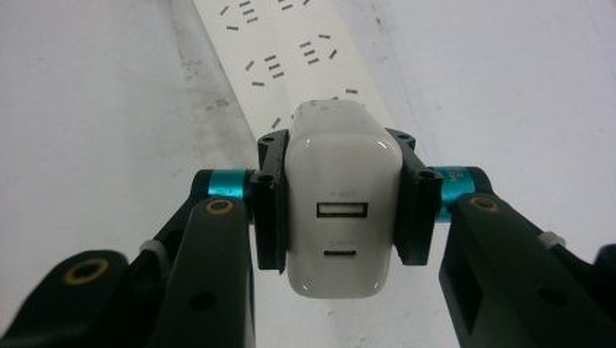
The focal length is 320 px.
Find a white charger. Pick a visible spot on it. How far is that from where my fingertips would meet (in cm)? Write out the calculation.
Where the fingertips would meet: at (332, 192), depth ~ 11.2 cm
White charger: at (343, 160), depth ~ 8.5 cm
Ahead = object depth - fingertip depth = 8.5 - 11.2 = -2.7 cm
Right of the fingertips ~ 0.1 cm
Down from the fingertips ~ -1.0 cm
Distance = sqrt(ahead**2 + right**2 + down**2) = sqrt((-2.7)**2 + 0.1**2 + (-1.0)**2) = 2.9 cm
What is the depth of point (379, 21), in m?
0.25
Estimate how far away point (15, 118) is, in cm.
21.6
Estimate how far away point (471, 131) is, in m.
0.24
